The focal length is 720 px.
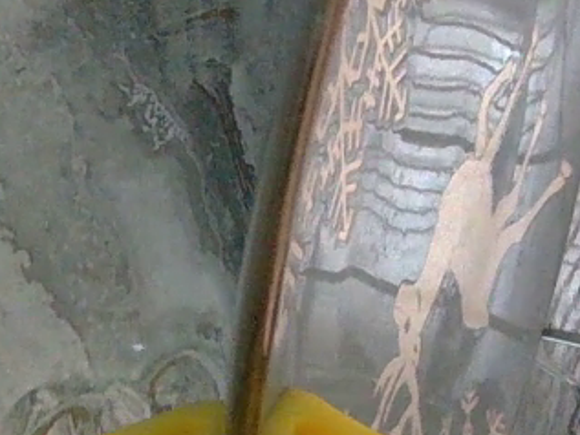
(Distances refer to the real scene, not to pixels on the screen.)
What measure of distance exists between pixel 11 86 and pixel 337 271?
83 mm

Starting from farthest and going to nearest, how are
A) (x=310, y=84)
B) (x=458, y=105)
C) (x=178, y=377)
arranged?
(x=458, y=105)
(x=178, y=377)
(x=310, y=84)

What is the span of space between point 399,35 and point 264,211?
0.100m

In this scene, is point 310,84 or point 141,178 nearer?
point 310,84

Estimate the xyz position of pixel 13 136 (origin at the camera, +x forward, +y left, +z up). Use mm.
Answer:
(95, 38, 11)

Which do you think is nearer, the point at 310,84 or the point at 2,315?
the point at 310,84

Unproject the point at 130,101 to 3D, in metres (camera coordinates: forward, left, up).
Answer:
(0.110, 0.025, 0.018)

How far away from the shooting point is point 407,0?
6.19 inches

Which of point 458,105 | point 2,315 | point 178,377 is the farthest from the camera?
point 458,105

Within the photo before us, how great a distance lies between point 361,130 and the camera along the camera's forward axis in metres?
0.151

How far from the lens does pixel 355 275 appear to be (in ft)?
0.536

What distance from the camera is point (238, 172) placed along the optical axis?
0.134m

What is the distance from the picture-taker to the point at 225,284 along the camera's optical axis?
138 mm

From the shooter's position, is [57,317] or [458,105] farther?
[458,105]

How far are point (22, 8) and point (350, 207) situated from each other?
0.272 ft

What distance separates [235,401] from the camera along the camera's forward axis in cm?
7.0

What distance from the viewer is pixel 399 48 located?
0.159 metres

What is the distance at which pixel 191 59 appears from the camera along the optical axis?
0.119 m

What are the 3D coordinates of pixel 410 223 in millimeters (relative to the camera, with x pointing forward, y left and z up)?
(181, -29, -1)

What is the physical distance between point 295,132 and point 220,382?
0.285ft

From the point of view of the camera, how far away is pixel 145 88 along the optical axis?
4.41 inches

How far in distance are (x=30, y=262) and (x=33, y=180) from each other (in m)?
0.012
